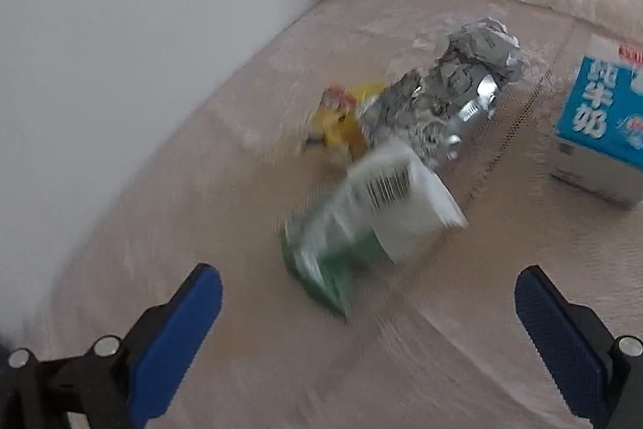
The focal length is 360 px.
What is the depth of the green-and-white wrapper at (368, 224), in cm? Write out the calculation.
Physical size: about 8.6 cm
Endpoints: (297, 278), (436, 174)
Apparent size = sqrt((436 - 297)^2 + (278 - 174)^2) = 174 px
Depth = focal length * physical size / apparent size = 360 * 8.6 / 174 = 17.8 cm
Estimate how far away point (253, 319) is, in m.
0.21
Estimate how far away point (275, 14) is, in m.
0.39
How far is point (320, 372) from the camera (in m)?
0.18
